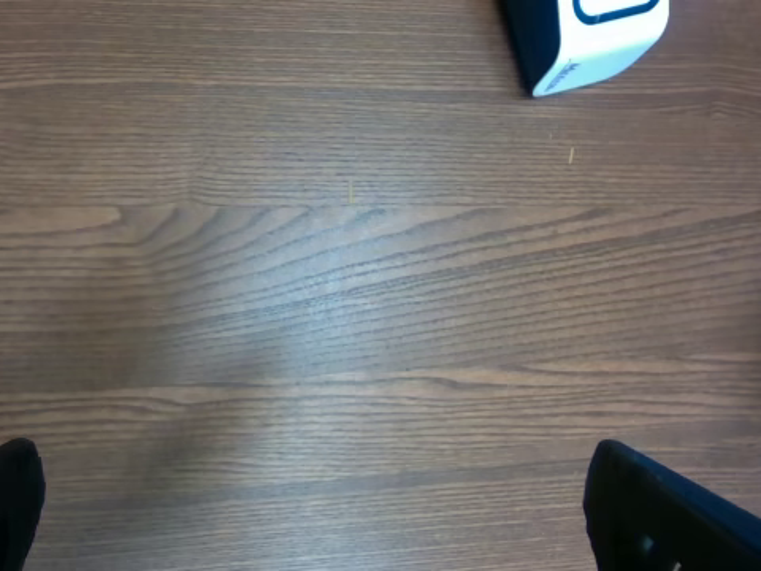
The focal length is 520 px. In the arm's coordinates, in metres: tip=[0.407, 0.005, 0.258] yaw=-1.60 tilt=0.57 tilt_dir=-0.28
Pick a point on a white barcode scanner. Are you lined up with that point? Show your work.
White barcode scanner: at (581, 38)
Going straight down, the gripper lands at: (243, 372)
Error right in the picture ≈ 0.219 m
Error up in the picture ≈ 0.229 m
Picture right, in the arm's axes = (cos(yaw), sin(yaw)) = (cos(-1.60), sin(-1.60)) = (-0.029, -1.000)
Picture up, in the arm's axes = (-sin(yaw), cos(yaw)) = (1.000, -0.029)
Move = error right · picture right + error up · picture up = 0.219 · (-0.029, -1.000) + 0.229 · (1.000, -0.029) = (0.223, -0.226) m
New position = tip + move = (0.407, 0.005) + (0.223, -0.226) = (0.630, -0.221) m
Length of the move = √(0.223² + (-0.226)²) = 0.317 m
Lined up (within 0.02 m)? 0.317 ≥ 0.02, so no
